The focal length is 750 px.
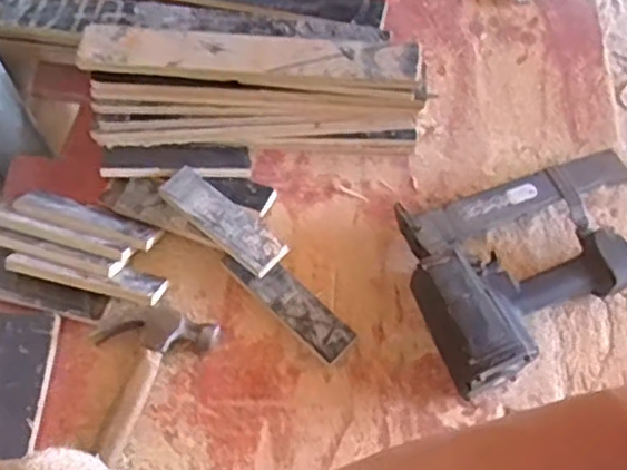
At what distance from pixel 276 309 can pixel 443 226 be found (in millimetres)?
218

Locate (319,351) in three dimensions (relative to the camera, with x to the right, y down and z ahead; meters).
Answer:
(0.006, 0.130, 0.835)

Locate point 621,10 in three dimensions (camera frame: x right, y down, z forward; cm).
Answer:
(80.5, -58.6, 192.2)

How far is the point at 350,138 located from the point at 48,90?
42.3 cm

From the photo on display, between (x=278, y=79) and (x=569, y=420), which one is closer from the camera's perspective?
(x=569, y=420)

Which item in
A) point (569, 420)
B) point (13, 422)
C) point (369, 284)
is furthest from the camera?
point (369, 284)

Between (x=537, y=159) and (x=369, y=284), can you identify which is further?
(x=537, y=159)

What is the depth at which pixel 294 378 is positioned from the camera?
828 millimetres

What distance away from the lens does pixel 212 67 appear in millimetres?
860

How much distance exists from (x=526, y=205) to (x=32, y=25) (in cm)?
66.0

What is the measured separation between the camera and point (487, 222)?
87.5 centimetres

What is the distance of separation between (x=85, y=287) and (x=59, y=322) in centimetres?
4.7

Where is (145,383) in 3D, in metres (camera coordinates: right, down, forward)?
(-0.185, 0.163, 0.825)

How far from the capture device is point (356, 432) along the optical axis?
80.0cm

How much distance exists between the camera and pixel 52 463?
1.214 feet

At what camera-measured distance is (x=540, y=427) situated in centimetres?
32.6

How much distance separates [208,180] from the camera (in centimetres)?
92.3

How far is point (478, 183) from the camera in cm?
94.6

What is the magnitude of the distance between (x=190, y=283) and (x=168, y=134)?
188 millimetres

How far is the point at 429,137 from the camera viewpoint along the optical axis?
0.98 m

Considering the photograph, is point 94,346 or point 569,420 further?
point 94,346

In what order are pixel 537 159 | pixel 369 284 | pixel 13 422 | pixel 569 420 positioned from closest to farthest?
pixel 569 420 < pixel 13 422 < pixel 369 284 < pixel 537 159

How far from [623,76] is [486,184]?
42.82 inches
